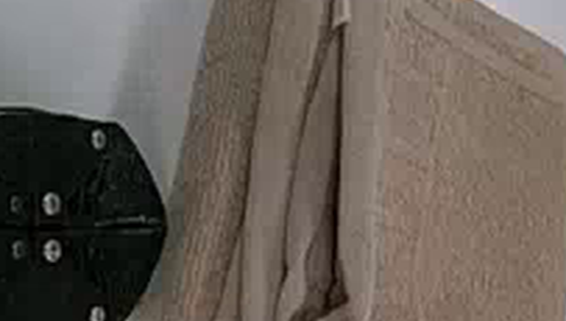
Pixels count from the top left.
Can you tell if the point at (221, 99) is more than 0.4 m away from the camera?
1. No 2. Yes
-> 1
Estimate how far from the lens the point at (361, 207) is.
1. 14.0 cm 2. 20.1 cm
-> 2
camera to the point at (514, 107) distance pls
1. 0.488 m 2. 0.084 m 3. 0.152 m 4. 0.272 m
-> 4
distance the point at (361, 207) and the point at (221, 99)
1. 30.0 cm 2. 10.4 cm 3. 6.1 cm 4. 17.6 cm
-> 3
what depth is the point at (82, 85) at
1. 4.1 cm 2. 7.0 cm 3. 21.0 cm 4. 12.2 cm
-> 3
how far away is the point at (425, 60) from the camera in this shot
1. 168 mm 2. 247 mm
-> 2
